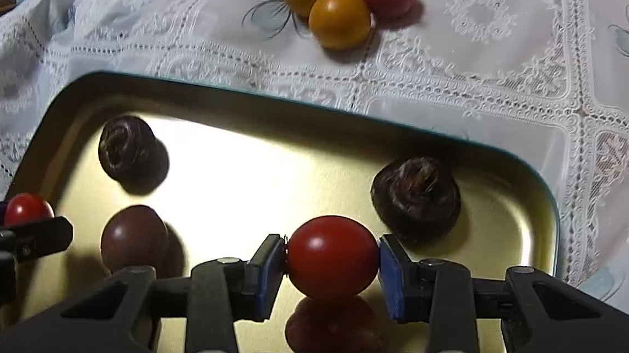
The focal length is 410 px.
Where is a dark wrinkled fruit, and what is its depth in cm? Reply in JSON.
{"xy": [414, 193], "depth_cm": 19.3}
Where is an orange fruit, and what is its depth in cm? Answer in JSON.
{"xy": [341, 15], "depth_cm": 23.9}
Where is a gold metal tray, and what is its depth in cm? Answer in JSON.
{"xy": [255, 166], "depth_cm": 23.5}
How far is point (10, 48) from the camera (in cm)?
29.9
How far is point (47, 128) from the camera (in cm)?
23.1
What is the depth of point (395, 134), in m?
0.207
